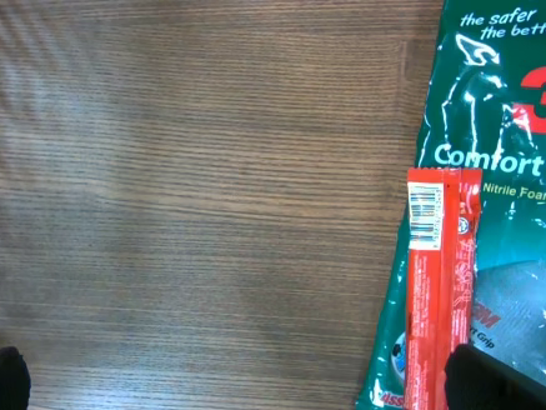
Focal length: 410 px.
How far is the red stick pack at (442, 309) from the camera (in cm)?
18.5
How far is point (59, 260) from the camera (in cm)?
23.1
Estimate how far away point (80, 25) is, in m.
0.222
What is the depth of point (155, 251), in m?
0.225
